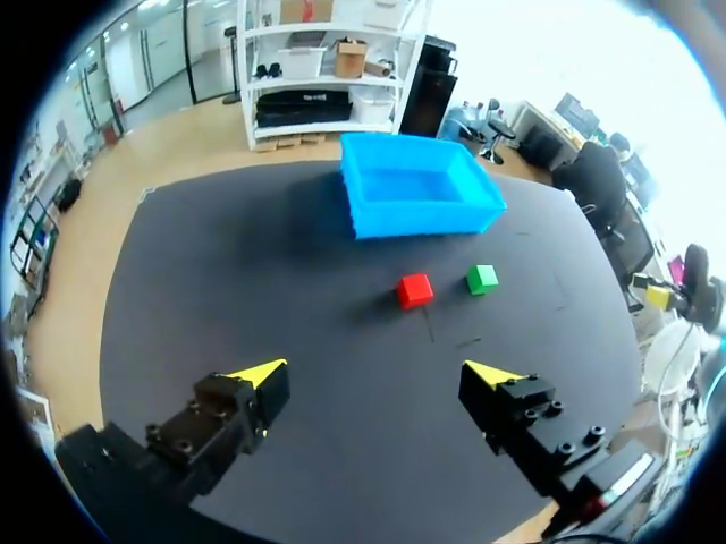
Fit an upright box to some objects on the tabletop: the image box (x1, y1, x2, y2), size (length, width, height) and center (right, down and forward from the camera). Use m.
red cube: [396, 274, 433, 309]; [0.034, 0.031, 0.030]; [0.058, 0.025, 0.275] m
green cube: [466, 265, 498, 296]; [0.039, 0.032, 0.030]; [0.158, 0.013, 0.295] m

